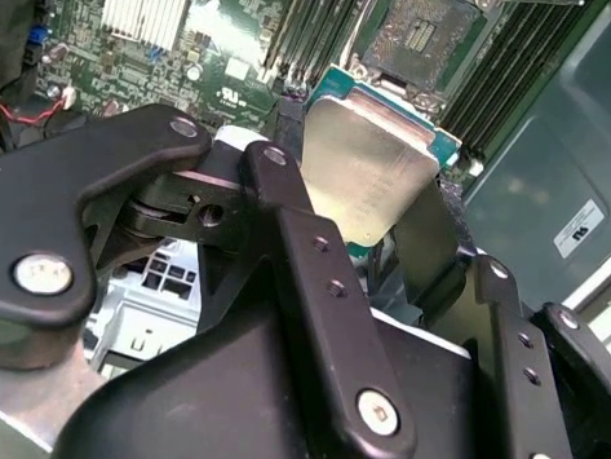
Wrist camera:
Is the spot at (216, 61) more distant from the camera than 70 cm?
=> Nope.
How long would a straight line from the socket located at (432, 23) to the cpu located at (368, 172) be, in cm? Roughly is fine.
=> 20 cm.
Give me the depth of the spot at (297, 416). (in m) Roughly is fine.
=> 0.06 m.
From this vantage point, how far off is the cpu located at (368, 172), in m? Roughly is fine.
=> 0.15 m.
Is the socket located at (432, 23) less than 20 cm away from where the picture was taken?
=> Nope.
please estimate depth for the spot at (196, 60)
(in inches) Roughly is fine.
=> 13 in.
